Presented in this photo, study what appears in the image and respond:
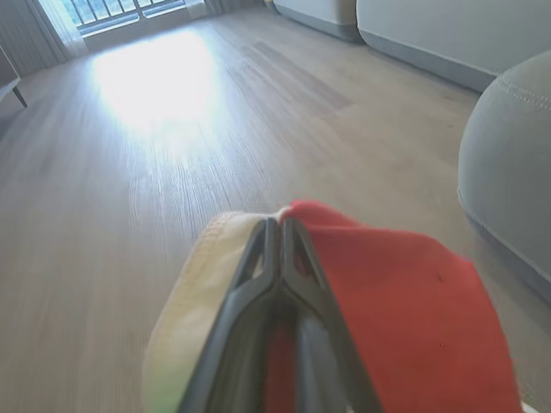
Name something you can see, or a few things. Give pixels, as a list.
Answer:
- clothing (415, 316)

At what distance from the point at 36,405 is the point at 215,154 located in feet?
2.563

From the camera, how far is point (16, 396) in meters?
0.691

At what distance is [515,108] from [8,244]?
1259mm

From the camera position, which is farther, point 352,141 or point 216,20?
point 216,20

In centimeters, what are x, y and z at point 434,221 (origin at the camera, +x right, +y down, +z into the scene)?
(33.3, 3.2, 77.2)

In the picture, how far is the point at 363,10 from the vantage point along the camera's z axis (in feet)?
4.792

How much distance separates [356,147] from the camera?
105.0cm

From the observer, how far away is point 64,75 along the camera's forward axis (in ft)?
8.448

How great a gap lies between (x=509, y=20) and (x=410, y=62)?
472 mm

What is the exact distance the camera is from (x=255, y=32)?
2.352 meters

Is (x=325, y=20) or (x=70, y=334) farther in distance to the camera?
(x=325, y=20)

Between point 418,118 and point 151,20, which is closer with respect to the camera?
point 418,118

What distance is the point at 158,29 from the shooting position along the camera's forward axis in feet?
10.136

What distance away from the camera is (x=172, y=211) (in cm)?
101.7

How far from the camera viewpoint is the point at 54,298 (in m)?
0.865

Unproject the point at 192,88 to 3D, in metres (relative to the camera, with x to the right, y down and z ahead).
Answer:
(-0.395, -0.560, 1.749)

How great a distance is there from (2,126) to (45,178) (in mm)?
916
